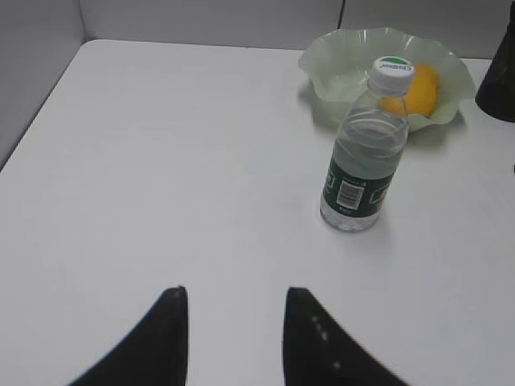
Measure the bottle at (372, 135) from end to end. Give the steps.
True span: about 17.1 cm
Edge pixels: (341, 229), (398, 57)
Apparent span = sqrt((398 - 341)^2 + (229 - 57)^2) = 181 px
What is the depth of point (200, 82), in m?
0.638
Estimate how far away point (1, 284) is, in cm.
40.7
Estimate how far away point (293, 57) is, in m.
0.685
